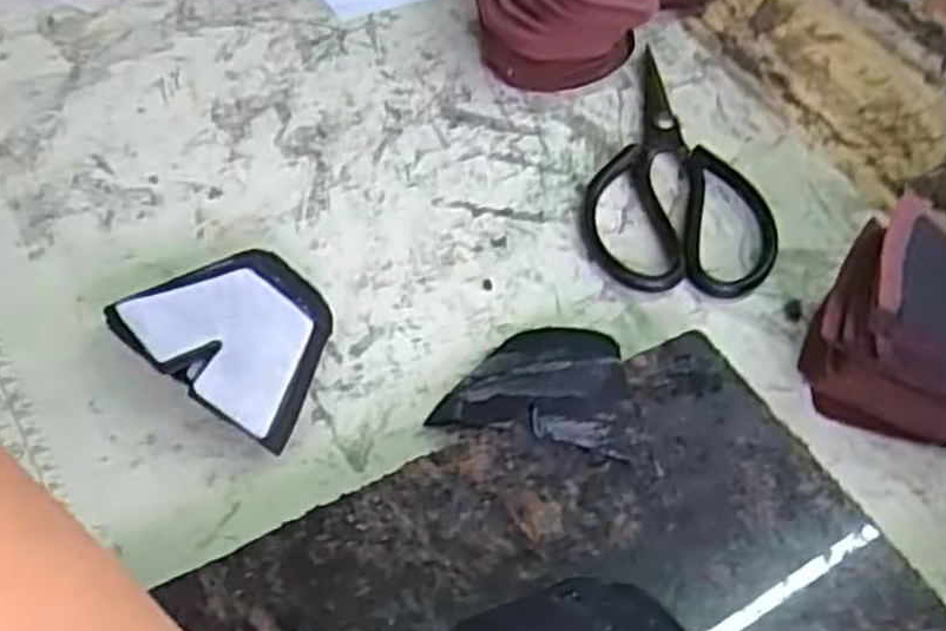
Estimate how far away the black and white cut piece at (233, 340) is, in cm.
41.9
